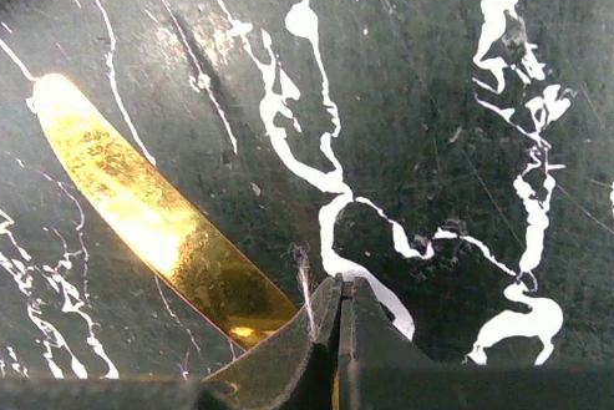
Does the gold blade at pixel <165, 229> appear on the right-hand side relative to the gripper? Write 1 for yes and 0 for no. 0
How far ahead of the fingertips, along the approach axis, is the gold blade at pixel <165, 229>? 1.7 centimetres or so.
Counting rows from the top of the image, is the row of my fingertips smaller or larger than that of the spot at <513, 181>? The row number is larger for the fingertips.
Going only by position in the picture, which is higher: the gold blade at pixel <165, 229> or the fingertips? The gold blade at pixel <165, 229> is higher in the picture.
